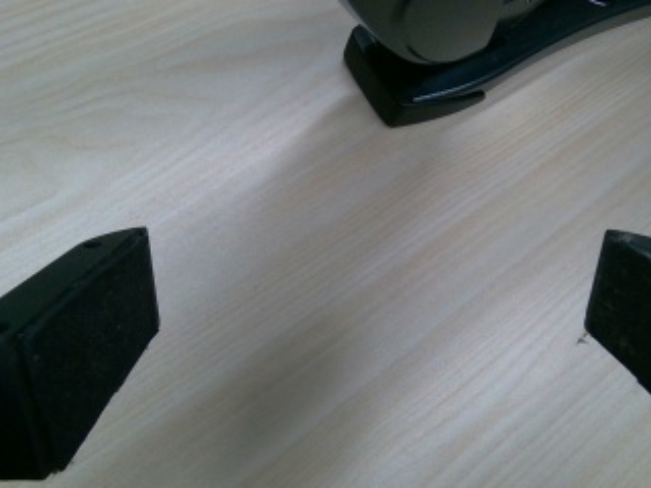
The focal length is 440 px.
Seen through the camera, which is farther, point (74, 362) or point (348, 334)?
point (348, 334)

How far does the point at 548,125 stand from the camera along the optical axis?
0.675 ft

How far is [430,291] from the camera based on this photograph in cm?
17.3

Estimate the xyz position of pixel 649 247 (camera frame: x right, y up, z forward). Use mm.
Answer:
(61, -1, 80)

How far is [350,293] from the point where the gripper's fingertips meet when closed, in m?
0.060

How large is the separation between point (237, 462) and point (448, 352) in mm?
84

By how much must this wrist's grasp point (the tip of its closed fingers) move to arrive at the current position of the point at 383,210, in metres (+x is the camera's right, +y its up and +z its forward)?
(0.010, 0.016, 0.070)

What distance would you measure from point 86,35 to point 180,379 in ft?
0.490

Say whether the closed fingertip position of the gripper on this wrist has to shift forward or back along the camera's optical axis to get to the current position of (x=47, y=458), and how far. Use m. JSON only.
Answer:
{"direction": "back", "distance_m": 0.047}

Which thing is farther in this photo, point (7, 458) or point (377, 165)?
point (377, 165)

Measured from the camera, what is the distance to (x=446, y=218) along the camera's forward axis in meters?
0.183

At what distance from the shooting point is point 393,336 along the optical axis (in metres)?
0.165

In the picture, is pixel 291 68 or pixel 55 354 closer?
pixel 55 354

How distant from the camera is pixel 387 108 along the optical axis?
0.188 metres

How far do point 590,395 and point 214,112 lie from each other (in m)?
0.189

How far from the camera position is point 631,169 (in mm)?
204

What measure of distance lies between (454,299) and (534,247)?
45mm

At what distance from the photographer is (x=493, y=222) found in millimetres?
186

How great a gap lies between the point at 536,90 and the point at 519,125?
0.024 m

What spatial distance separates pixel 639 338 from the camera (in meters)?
0.080

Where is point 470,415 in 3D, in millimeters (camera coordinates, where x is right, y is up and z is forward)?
(54, -63, 160)

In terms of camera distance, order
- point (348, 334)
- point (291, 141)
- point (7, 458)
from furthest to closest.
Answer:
point (291, 141) → point (348, 334) → point (7, 458)

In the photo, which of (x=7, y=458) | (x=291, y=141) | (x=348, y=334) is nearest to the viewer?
(x=7, y=458)

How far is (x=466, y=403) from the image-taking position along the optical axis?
16.1cm

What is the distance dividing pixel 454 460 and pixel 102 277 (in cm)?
13.5

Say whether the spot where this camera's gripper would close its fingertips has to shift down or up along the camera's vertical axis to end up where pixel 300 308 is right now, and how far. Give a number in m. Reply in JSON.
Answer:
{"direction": "down", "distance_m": 0.022}

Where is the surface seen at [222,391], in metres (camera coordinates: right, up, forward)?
(-0.035, -0.051, 0.153)
